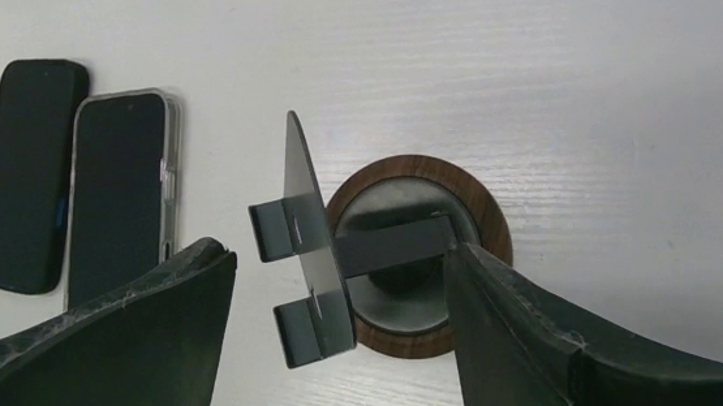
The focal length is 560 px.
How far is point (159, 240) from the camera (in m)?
0.312
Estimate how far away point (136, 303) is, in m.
0.096
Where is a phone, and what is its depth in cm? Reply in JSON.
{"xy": [18, 245], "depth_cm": 35.5}
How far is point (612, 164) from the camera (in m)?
0.234
